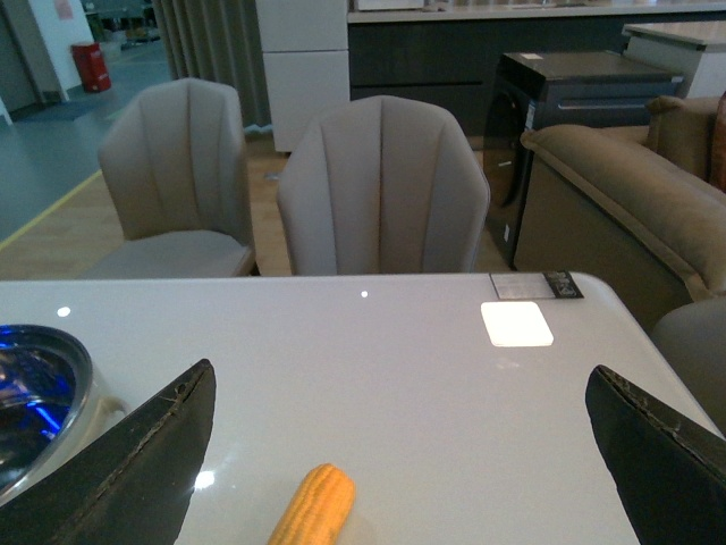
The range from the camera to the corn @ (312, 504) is 37.3 centimetres.
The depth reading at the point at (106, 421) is 38.7 centimetres.
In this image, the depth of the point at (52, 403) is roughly 45.7 centimetres.
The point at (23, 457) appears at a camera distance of 45.0 centimetres.
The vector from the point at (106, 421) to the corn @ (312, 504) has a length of 19.1 centimetres.
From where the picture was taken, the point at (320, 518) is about 36.6 centimetres away.
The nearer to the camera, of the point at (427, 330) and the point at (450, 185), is the point at (427, 330).
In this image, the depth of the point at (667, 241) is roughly 102.5 centimetres.
